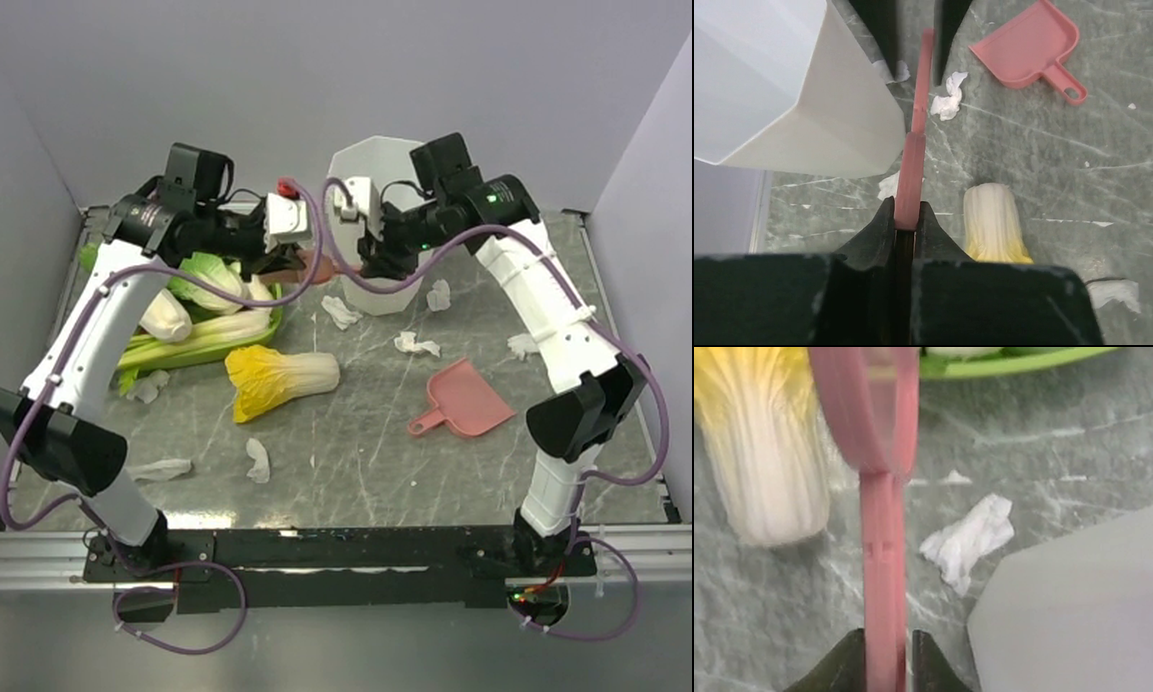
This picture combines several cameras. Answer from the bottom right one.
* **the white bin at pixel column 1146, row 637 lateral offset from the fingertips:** 0.092 meters right
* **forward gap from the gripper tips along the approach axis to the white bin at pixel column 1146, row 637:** 0.028 meters
